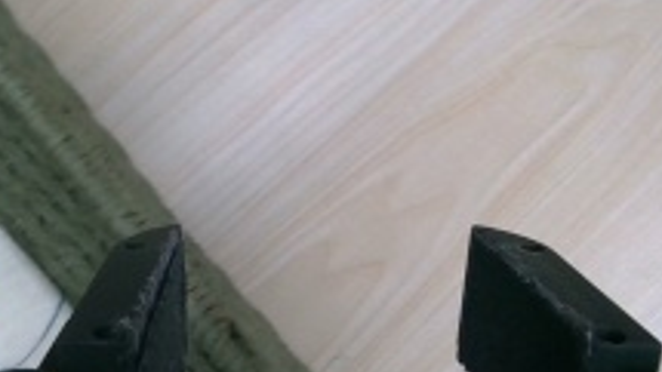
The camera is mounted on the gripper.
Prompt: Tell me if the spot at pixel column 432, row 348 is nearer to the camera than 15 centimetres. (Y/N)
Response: N.

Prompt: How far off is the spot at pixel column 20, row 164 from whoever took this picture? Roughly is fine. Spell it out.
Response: Twenty-eight centimetres.

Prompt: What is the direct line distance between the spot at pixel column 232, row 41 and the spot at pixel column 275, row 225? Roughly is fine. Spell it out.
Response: Eight centimetres.

